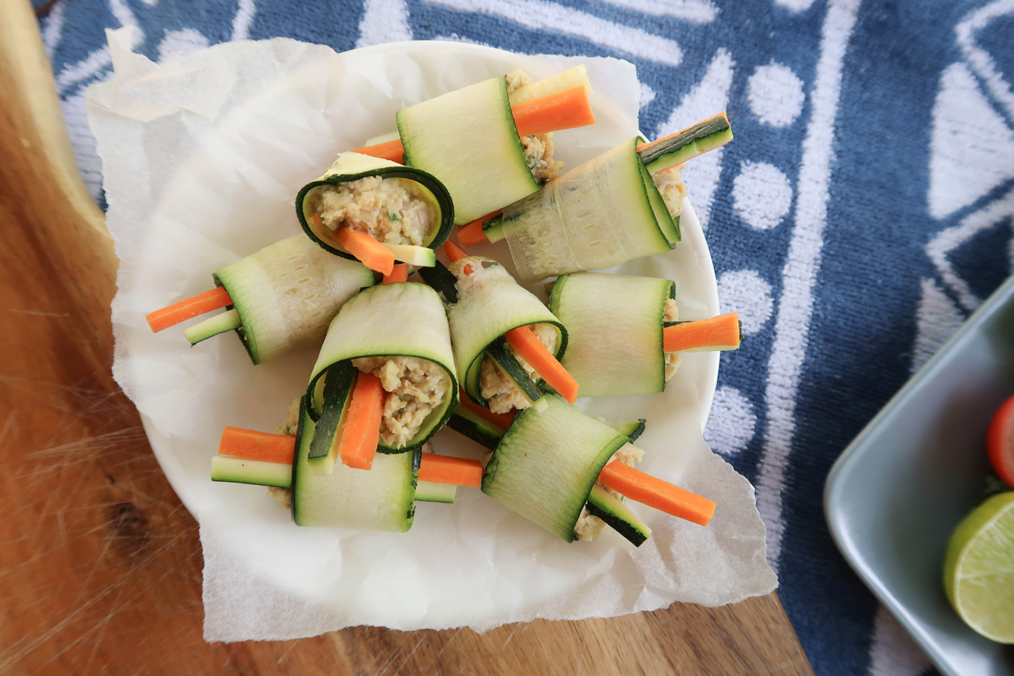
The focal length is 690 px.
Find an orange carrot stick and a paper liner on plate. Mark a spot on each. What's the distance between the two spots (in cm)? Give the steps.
Orange carrot stick: at (656, 494), depth: about 22.9 cm
Paper liner on plate: at (234, 206), depth: about 23.4 cm
Gap in the image plane: about 17.2 cm
Depth gap = 23.4 - 22.9 = 0.5 cm
Total distance = sqrt(gap in the image plane^2 + depth gap^2) = sqrt(17.2^2 + 0.5^2) = 17.2 cm
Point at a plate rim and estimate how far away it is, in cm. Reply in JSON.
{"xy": [691, 238], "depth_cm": 24.7}
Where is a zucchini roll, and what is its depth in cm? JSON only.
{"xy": [343, 483], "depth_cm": 22.5}
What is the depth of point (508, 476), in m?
0.239
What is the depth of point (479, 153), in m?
0.225
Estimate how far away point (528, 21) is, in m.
0.316
